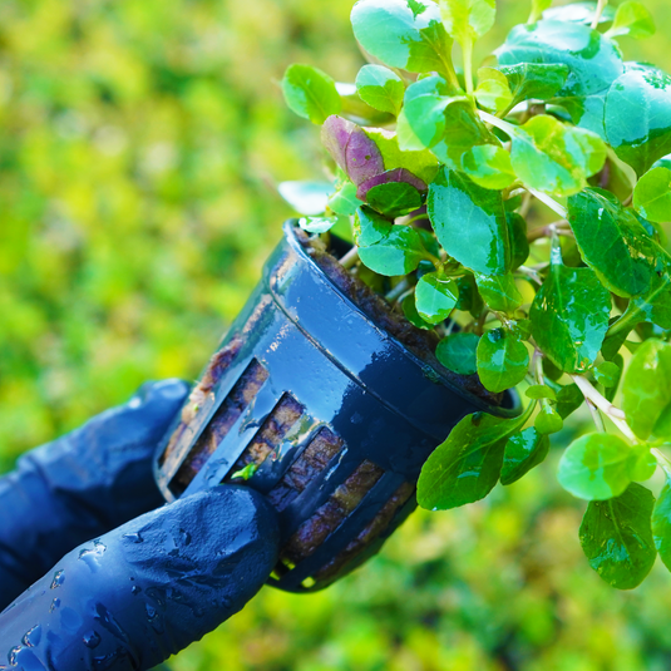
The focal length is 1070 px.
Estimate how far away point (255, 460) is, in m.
0.195
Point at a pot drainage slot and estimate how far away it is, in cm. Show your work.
Location: (221, 423)
Endpoints: (173, 491), (260, 361)
Size in pixels = sqrt((260 - 173)^2 + (491 - 361)^2) = 156 px
Real size: about 2.9 cm
Distance from the camera = focal length * real size / size in pixels = 1070 * 2.9 / 156 = 19.9 cm
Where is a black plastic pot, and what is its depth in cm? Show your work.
Location: (316, 419)
Endpoints: (284, 226), (348, 571)
Size in pixels = sqrt((348 - 284)^2 + (571 - 226)^2) = 351 px
Real size: about 6.2 cm
Distance from the camera = focal length * real size / size in pixels = 1070 * 6.2 / 351 = 18.9 cm
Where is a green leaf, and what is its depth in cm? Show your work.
Location: (567, 53)
Endpoints: (508, 38), (621, 70)
Size in pixels = sqrt((621 - 508)^2 + (70 - 38)^2) = 117 px
Real size: about 2.0 cm
Distance from the camera = focal length * real size / size in pixels = 1070 * 2.0 / 117 = 18.3 cm
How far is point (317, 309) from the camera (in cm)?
18.4
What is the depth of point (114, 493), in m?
0.247
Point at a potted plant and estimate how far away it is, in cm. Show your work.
Location: (478, 289)
Endpoints: (289, 583), (646, 14)
Size in pixels = sqrt((646 - 289)^2 + (583 - 14)^2) = 672 px
Real size: about 11.3 cm
Distance from the camera = focal length * real size / size in pixels = 1070 * 11.3 / 672 = 18.0 cm
